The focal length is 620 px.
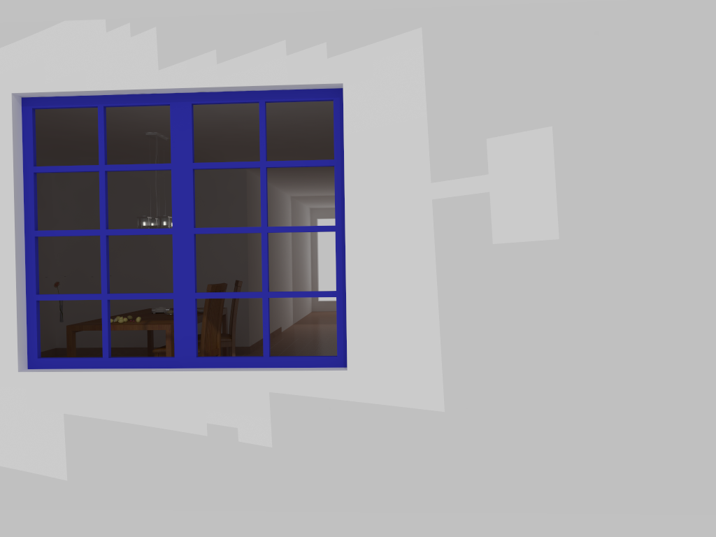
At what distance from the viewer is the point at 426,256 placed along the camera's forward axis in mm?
3073

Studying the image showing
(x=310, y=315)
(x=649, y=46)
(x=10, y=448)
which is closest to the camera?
(x=649, y=46)

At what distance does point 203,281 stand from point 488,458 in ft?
19.9

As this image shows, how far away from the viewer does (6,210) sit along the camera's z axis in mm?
3182

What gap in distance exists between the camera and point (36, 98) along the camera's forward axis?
10.7 ft

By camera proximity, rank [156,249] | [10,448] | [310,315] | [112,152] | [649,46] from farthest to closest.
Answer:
1. [310,315]
2. [156,249]
3. [112,152]
4. [10,448]
5. [649,46]

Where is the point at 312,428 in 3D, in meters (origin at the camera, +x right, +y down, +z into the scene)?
(-0.23, 0.80, 3.12)

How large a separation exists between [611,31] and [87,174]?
24.2 ft

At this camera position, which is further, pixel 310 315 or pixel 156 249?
pixel 310 315

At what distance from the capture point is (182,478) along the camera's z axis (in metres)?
3.16

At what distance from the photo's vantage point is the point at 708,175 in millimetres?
2994

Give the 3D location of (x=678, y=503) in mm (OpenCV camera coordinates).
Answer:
(1565, 1149, 3027)

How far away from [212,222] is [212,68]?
17.8 ft

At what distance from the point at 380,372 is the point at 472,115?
53.1 inches

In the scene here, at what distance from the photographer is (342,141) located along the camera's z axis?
10.4ft

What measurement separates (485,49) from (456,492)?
2.19 meters

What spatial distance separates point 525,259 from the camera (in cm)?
305

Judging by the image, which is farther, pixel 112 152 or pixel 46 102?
pixel 112 152

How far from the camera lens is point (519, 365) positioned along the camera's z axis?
3056mm

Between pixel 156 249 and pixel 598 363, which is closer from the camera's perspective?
pixel 598 363

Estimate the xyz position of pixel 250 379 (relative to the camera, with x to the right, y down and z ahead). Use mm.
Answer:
(-542, 559, 3130)

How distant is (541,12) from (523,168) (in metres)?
0.76

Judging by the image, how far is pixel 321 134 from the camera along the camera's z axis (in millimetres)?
6118
